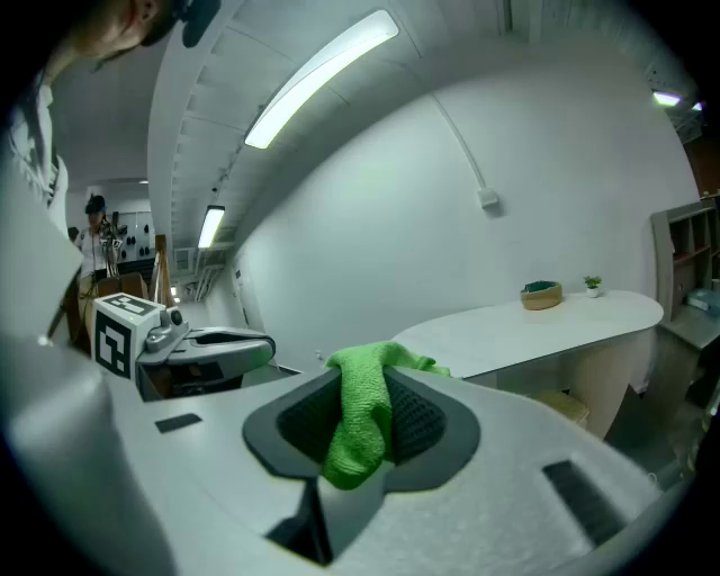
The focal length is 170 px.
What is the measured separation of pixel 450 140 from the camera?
76.5 cm

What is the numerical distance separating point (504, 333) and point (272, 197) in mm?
2475

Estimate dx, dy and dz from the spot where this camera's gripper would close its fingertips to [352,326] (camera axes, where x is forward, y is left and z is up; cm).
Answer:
(132.8, 6.1, -32.3)

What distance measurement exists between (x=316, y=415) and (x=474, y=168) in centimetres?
118.1

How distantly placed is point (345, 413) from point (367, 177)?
134.6 cm

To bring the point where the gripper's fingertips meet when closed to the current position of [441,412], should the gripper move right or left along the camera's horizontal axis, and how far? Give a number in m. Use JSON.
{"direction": "right", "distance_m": 0.038}

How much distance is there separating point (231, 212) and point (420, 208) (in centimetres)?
284.8

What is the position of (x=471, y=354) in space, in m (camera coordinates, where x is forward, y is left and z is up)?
(0.490, -0.380, -0.244)

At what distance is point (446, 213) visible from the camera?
34.94 inches

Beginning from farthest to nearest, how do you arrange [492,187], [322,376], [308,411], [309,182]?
[309,182], [492,187], [322,376], [308,411]

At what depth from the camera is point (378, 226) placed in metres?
1.147

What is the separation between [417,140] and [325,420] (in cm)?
133.8

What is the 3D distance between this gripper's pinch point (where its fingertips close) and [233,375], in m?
0.123

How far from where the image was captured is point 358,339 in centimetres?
142.2

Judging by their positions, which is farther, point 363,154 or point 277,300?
point 277,300

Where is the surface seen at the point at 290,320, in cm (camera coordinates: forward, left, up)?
(199.4, 86.9, -45.7)

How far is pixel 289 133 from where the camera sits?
129.5 cm

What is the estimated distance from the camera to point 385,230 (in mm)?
1123

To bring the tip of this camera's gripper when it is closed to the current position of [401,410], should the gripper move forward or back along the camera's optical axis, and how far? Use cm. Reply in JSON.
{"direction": "back", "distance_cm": 3.1}

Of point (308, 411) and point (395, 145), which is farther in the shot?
point (395, 145)

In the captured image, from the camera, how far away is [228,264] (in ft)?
10.636

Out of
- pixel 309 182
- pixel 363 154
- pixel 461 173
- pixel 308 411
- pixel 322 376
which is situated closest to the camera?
pixel 308 411

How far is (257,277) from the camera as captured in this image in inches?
94.05

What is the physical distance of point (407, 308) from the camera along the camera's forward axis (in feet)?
3.693

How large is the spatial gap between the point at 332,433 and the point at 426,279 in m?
1.041

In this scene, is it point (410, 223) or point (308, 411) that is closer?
point (308, 411)

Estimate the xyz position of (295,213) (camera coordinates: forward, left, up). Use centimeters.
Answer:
(163.3, 68.3, 73.7)
